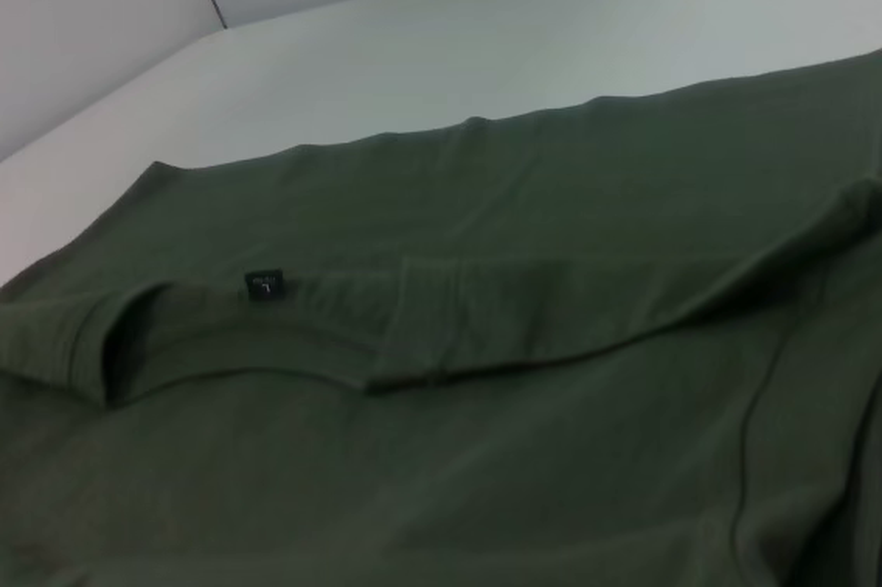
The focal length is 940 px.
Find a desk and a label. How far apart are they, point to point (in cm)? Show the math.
Desk: pixel (621, 16), depth: about 71.5 cm
Label: pixel (266, 286), depth: about 40.9 cm
Gap across the image: about 26.6 cm
Depth gap = 71.5 - 40.9 = 30.6 cm
Total distance = sqrt(gap across the image^2 + depth gap^2) = sqrt(26.6^2 + 30.6^2) = 40.5 cm
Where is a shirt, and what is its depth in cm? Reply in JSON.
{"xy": [513, 466], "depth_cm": 29.9}
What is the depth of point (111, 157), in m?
0.824
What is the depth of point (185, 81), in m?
1.006
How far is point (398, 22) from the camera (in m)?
0.935
